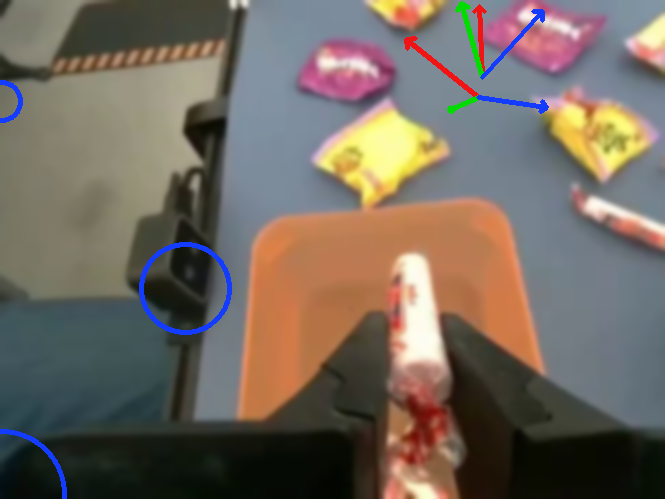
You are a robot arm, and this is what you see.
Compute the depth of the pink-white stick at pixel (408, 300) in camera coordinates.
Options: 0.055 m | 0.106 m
0.106 m
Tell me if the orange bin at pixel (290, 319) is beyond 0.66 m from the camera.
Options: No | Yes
No
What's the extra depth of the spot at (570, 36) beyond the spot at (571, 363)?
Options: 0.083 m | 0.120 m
0.120 m
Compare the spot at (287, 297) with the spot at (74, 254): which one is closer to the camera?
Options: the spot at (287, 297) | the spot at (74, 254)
the spot at (287, 297)
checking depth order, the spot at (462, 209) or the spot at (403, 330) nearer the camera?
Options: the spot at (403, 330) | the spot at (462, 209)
the spot at (403, 330)
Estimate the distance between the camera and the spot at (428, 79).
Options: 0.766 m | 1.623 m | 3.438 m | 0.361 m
0.361 m
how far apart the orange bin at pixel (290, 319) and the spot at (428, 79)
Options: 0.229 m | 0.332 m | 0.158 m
0.229 m
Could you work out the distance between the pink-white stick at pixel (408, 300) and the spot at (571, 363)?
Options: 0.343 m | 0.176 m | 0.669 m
0.176 m
